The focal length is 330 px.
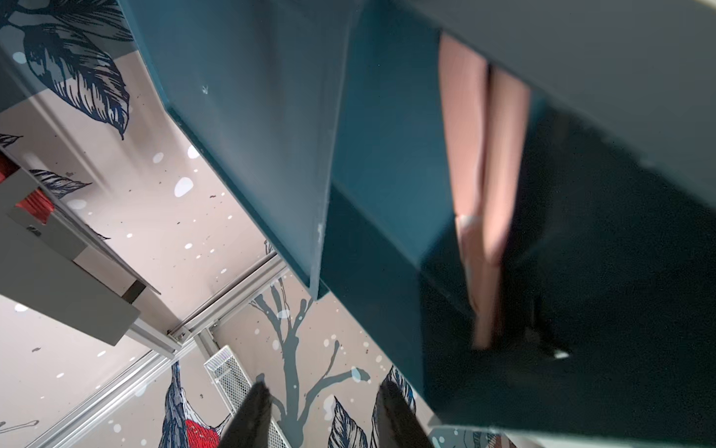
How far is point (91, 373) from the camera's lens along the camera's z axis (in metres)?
0.573

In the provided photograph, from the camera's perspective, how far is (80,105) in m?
0.306

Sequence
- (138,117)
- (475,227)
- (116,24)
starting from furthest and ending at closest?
1. (138,117)
2. (116,24)
3. (475,227)

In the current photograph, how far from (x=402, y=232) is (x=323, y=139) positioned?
0.475ft

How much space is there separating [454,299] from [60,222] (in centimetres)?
26.8

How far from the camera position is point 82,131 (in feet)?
1.058

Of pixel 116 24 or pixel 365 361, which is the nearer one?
pixel 116 24

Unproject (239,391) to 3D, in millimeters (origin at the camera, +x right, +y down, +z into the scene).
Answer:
(-234, 303, 636)

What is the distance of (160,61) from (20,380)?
57.3 centimetres

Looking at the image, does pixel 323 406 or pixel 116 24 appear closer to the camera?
pixel 116 24

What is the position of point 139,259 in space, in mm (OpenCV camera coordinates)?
(-352, 54, 498)

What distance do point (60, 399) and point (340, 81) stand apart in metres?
0.789

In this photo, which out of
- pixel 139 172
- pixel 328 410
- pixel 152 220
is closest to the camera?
pixel 139 172

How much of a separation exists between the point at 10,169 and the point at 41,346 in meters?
0.462

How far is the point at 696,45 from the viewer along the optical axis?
6.9cm

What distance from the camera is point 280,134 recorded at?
118 millimetres

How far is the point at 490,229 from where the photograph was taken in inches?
5.82

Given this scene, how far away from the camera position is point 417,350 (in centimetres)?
21.9

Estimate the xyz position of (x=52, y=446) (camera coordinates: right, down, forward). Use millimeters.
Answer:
(-577, 392, 576)

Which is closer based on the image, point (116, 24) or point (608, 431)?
point (608, 431)

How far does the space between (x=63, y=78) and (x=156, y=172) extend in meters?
0.156

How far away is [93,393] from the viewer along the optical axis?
61.1 cm

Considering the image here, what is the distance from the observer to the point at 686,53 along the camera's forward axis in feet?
0.221
